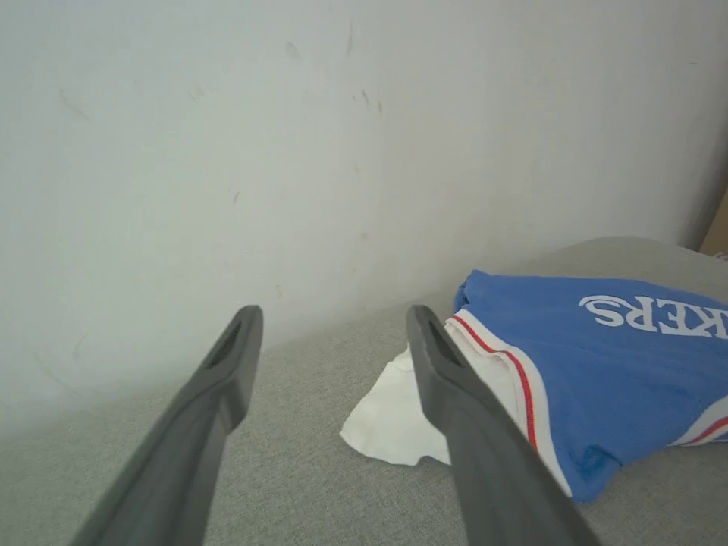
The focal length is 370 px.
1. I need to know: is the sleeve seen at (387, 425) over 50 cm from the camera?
no
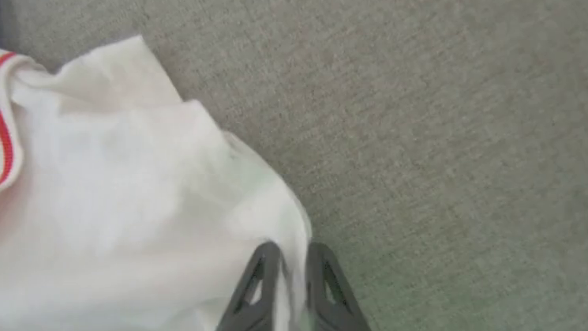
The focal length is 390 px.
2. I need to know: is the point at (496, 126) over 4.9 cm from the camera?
yes
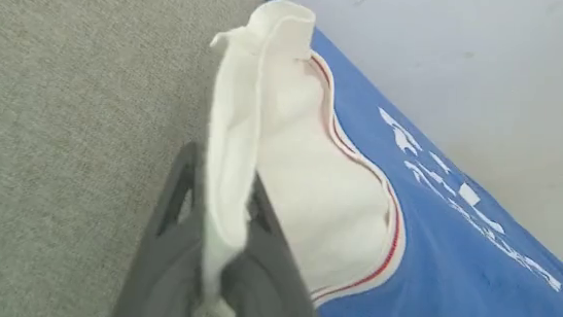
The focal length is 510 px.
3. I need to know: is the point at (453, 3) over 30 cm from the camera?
yes
